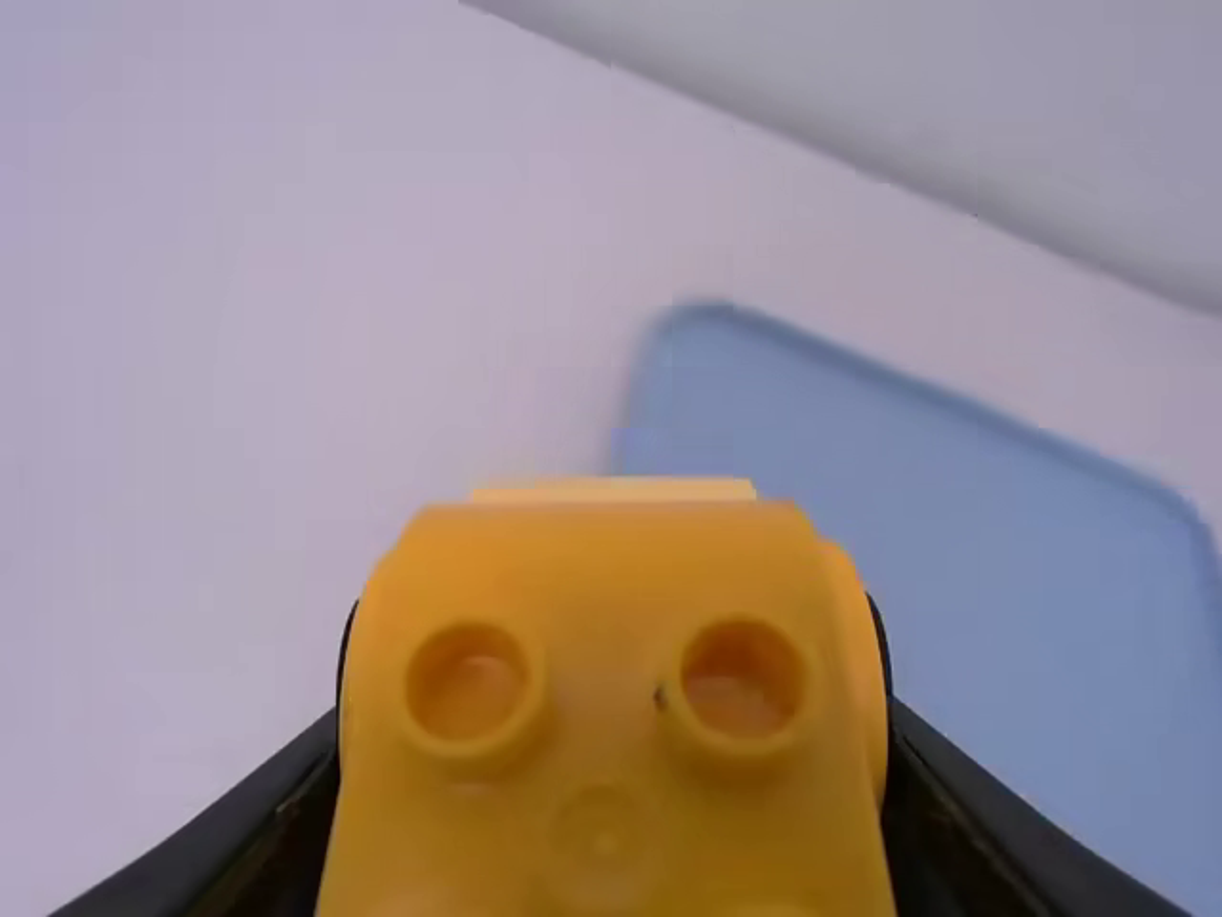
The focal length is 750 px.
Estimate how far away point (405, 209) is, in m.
0.301
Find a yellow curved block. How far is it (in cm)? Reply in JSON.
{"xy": [613, 707], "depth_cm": 6.4}
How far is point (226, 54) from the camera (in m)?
0.312
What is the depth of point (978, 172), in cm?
41.9
